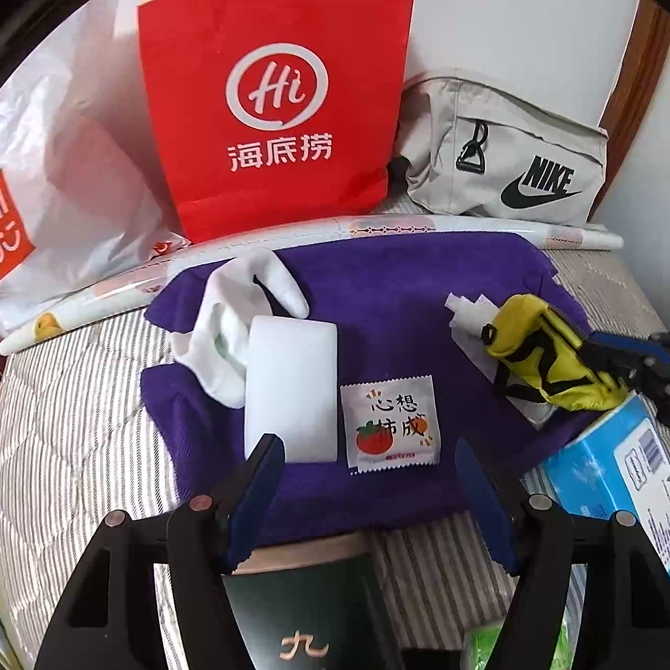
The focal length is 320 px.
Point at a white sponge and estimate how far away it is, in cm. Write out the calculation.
Position in the image: (293, 387)
Edges: (290, 463), (293, 318)
Size in the image = sqrt((293 - 290)^2 + (463 - 318)^2) = 145 px
True size ≈ 7.9 cm
Distance = focal length * true size / size in the image = 320 * 7.9 / 145 = 17.4 cm
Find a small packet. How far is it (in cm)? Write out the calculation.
Position in the image: (391, 423)
Edges: (345, 429), (437, 419)
Size in the image = sqrt((437 - 345)^2 + (429 - 419)^2) = 93 px
True size ≈ 6.1 cm
Distance = focal length * true size / size in the image = 320 * 6.1 / 93 = 21.0 cm
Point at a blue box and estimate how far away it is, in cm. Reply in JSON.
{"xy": [623, 464], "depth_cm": 14.7}
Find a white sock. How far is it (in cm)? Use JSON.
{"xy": [221, 330], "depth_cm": 16.3}
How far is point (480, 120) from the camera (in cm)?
25.4
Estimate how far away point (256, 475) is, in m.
0.09
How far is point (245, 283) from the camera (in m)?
0.20
